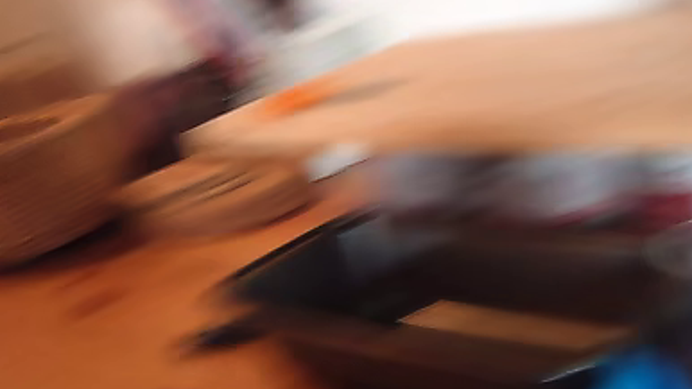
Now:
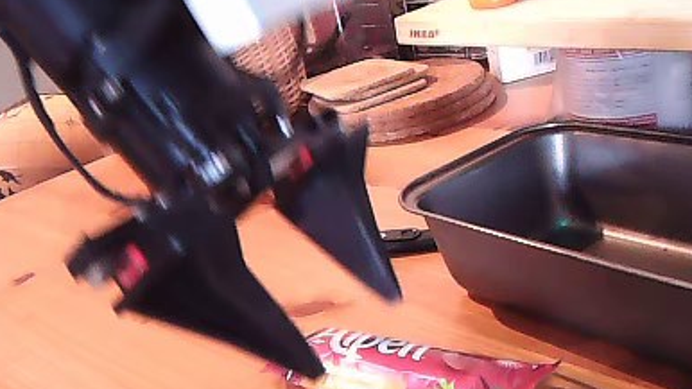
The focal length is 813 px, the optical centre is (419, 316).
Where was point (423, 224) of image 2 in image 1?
[245, 316]
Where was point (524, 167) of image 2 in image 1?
[329, 260]
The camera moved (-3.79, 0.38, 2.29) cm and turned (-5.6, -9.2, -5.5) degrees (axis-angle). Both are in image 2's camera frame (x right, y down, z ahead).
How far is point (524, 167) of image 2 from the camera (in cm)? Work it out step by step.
Same point in image 1: (329, 260)
Lens distortion: small
With the camera's turn undone = (329, 260) rotated by (5.6, 9.2, 5.5) degrees = (469, 178)
Shift in x = 469 - 524 = -55 px
Pixels from centre = 469 - 419 = 50 px
Depth = (focal length * move right - pixels from centre * move ahead) / shift = (813 * (-3.79) - 50 * 2.29) / (-55) = (-3081.27 - 114.5) / (-55) = -3195.77 / (-55) = 58.1 cm
